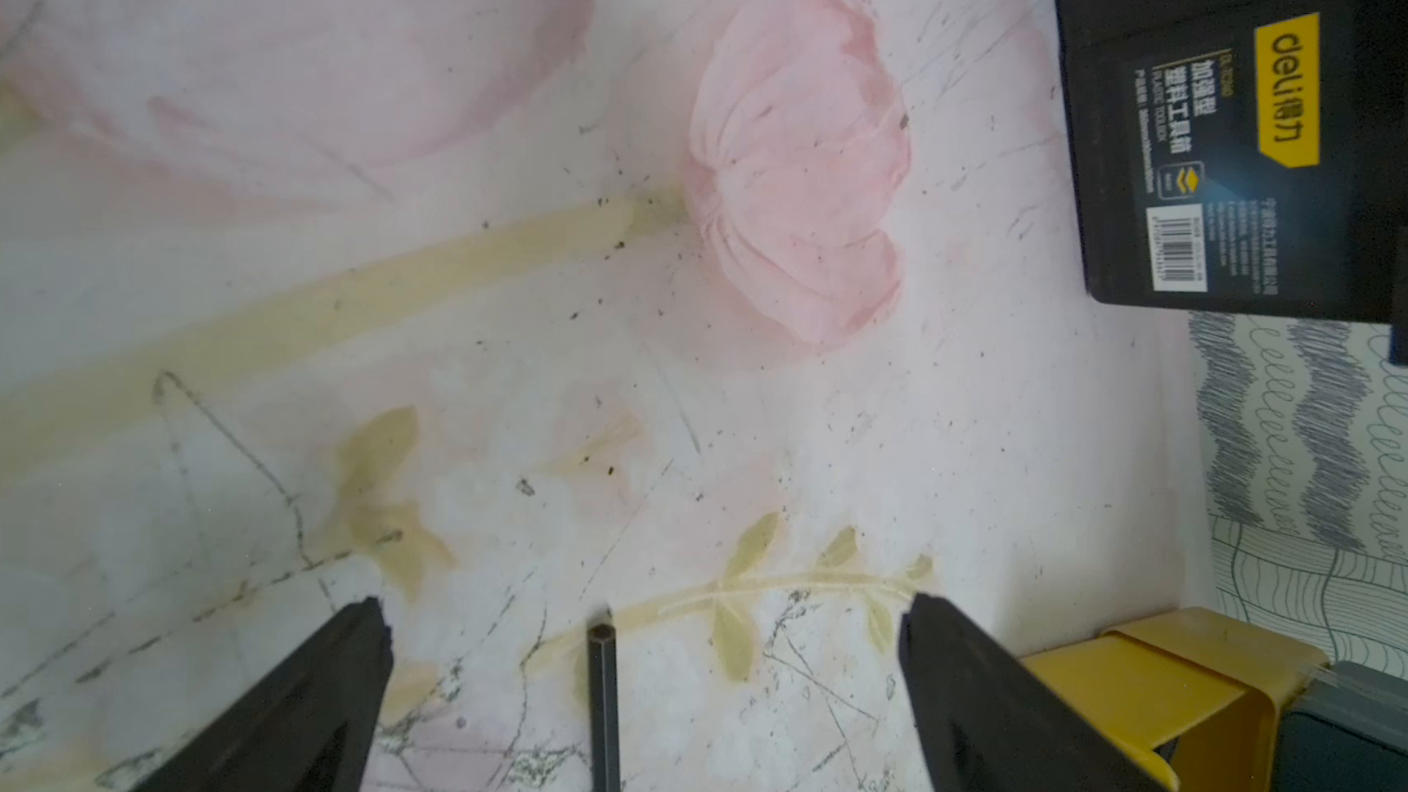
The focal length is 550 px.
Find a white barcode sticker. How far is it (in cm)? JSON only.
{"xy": [1177, 250], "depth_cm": 26.2}
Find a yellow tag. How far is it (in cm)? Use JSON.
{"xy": [1287, 42], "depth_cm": 20.9}
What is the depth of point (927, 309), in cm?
22.0
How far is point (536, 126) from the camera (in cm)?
12.7
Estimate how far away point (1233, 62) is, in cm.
22.2
